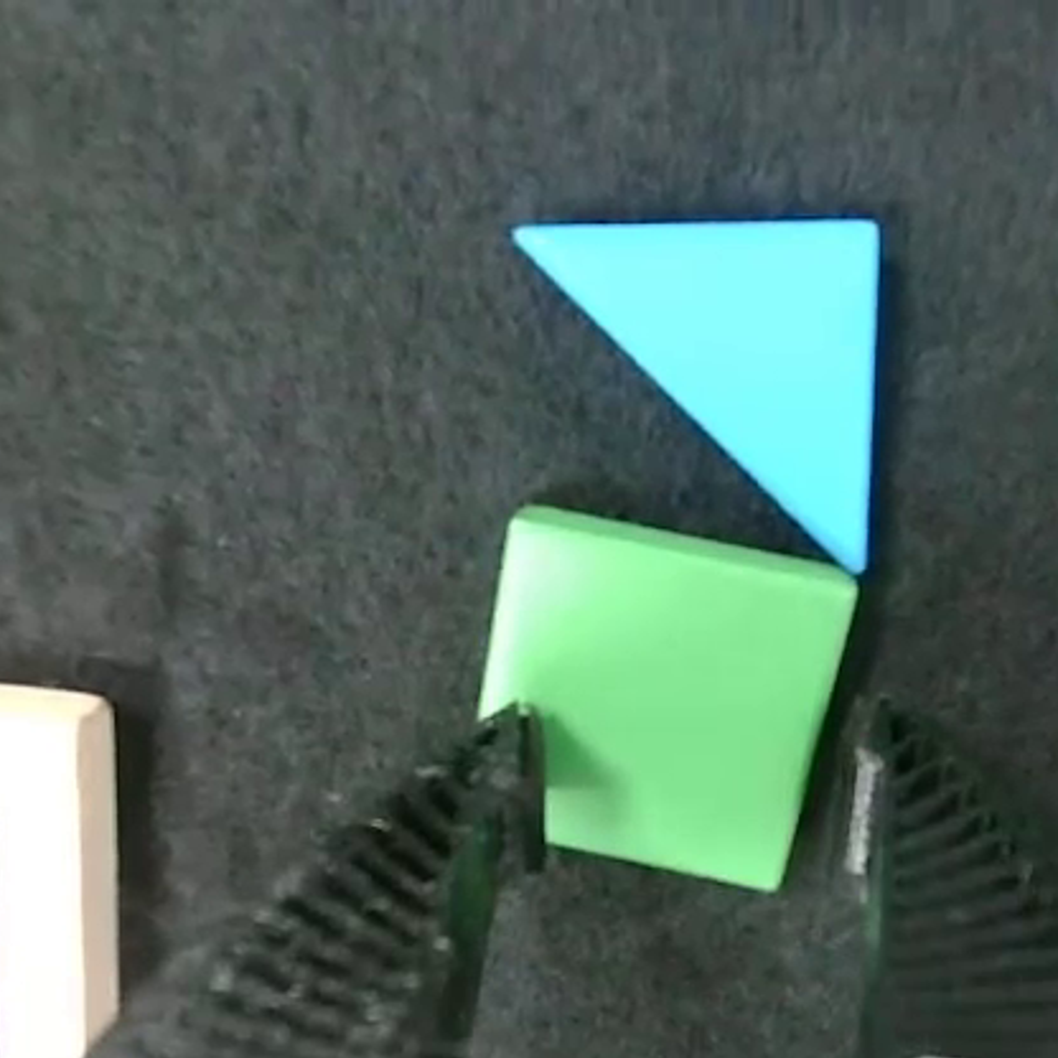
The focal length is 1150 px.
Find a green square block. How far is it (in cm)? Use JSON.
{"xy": [672, 659], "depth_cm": 11.8}
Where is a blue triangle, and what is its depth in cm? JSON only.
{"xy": [751, 316], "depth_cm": 11.0}
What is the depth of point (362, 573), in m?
0.125
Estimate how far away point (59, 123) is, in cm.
11.4
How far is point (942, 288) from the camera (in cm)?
11.8
